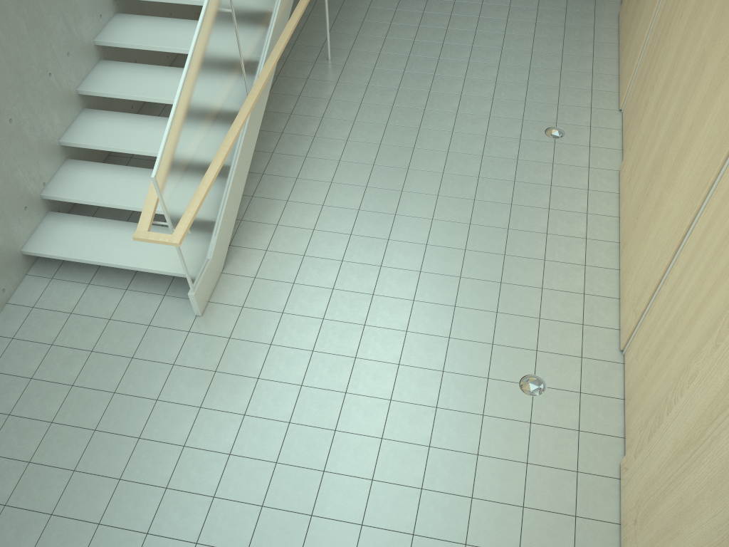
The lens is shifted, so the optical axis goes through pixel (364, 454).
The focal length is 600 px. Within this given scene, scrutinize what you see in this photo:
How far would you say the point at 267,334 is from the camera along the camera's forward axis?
14.9 feet

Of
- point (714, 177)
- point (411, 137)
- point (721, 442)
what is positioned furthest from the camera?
point (411, 137)

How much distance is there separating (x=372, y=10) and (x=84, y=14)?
137 inches

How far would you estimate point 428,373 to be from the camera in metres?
4.35

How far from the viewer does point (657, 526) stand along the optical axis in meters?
3.13

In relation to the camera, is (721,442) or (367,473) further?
(367,473)

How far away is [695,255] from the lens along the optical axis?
3346 millimetres

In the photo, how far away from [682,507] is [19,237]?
504 cm

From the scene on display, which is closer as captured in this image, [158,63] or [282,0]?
[282,0]

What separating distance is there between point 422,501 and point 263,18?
4145 millimetres

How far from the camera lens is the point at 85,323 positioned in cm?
464

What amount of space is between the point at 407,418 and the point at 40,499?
2.45m

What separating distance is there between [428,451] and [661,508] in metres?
1.45

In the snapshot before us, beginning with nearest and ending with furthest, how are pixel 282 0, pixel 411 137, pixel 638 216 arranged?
pixel 638 216
pixel 282 0
pixel 411 137

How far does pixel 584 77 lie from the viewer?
6273 millimetres

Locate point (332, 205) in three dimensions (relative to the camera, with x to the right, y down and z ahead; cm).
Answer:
(-28, -218, 530)

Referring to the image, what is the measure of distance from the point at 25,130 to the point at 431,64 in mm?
4120

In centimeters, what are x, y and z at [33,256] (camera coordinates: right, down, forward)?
(-272, -163, 497)

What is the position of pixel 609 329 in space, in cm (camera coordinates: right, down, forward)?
(184, -94, 453)

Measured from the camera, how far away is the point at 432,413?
417 centimetres

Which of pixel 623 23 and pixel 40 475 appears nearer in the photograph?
pixel 40 475

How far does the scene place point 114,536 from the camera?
374 cm

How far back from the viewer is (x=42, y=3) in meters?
4.60
